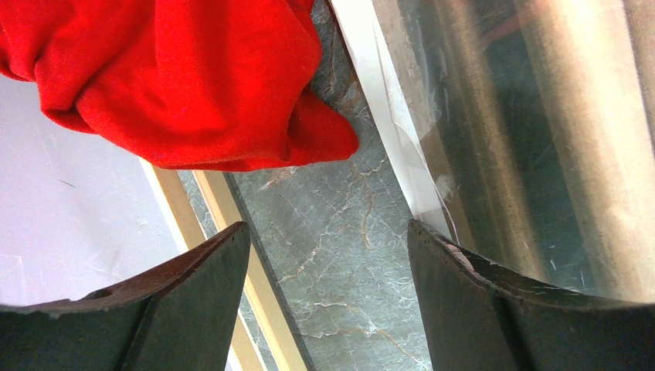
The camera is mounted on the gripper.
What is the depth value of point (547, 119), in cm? Looks like 10.9cm.
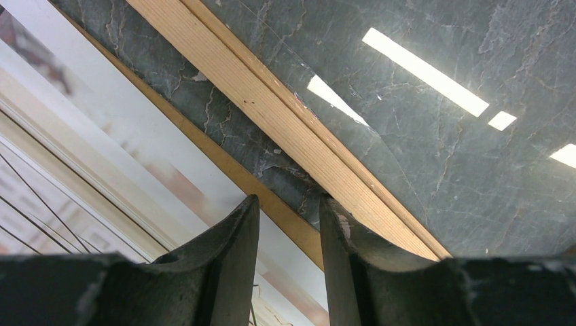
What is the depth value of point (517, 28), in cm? Looks like 13.1cm.
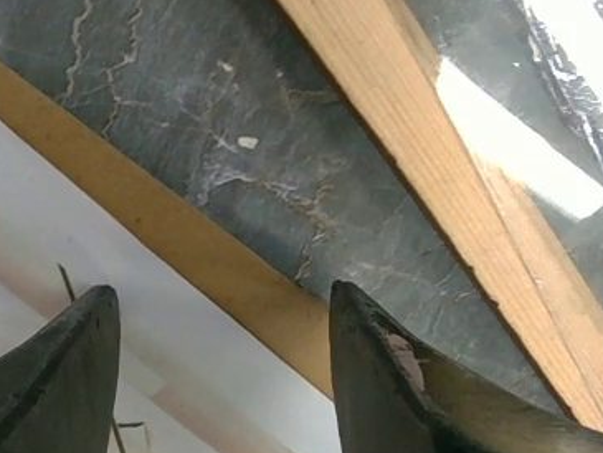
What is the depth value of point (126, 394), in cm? Looks like 15.9cm.
